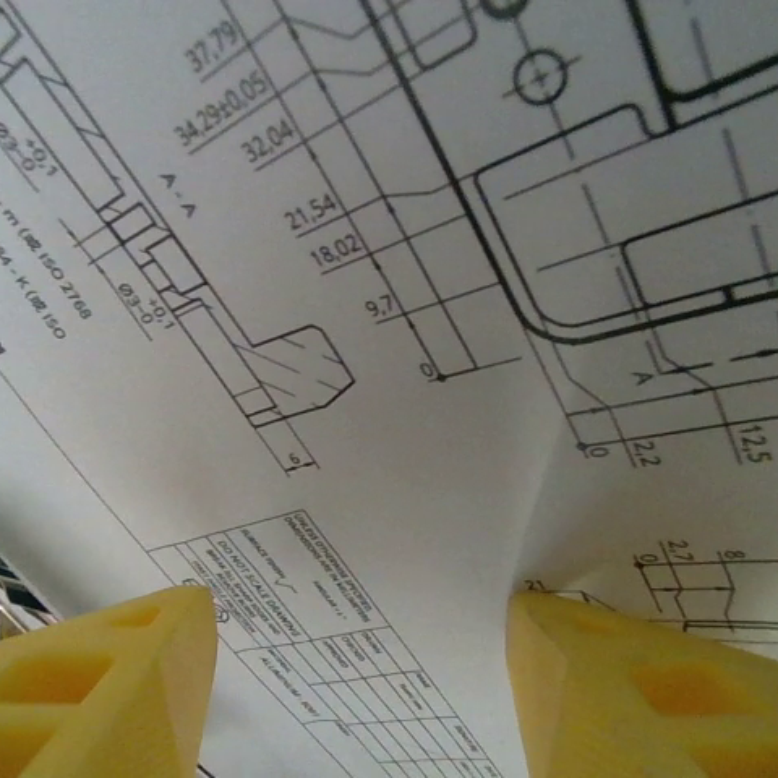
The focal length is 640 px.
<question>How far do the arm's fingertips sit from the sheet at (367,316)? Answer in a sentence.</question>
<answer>That's about 48 millimeters.</answer>
